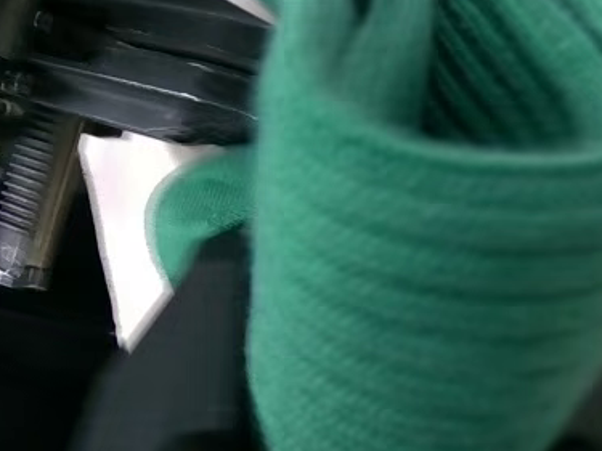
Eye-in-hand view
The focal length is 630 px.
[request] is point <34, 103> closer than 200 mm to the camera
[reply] yes
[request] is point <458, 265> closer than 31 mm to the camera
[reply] no
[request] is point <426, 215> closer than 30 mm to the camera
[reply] no
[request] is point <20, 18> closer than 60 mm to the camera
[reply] no
